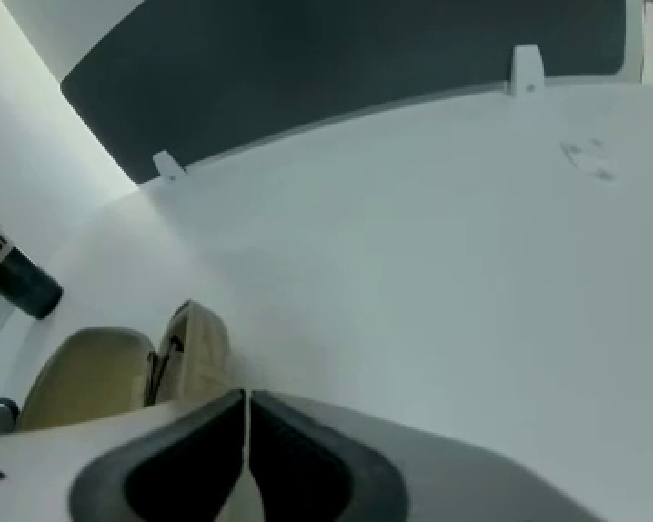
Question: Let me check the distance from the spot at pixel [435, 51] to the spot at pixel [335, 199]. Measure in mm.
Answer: 218 millimeters

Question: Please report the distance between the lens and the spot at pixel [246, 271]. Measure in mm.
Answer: 225 millimeters

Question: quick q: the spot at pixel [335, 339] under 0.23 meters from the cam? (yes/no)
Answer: Yes

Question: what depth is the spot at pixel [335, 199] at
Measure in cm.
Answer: 25.5 centimeters

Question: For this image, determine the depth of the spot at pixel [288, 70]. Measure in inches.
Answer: 11.5 inches

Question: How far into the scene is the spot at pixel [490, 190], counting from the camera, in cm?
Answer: 21.1 centimeters

